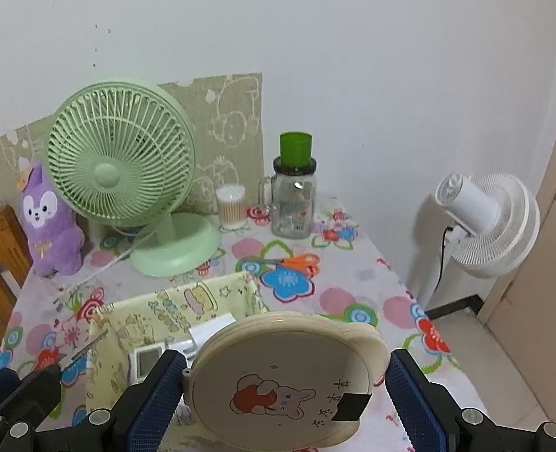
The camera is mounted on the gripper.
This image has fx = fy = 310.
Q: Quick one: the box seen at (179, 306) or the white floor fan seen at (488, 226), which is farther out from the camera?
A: the white floor fan
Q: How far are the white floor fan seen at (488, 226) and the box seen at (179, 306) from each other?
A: 0.694 metres
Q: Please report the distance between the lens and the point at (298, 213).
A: 0.526 metres
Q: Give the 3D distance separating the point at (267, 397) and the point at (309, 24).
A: 0.594 metres
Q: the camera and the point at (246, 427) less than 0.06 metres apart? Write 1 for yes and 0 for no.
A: 0
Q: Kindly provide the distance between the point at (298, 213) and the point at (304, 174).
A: 0.071 metres
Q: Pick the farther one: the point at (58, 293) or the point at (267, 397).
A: the point at (58, 293)
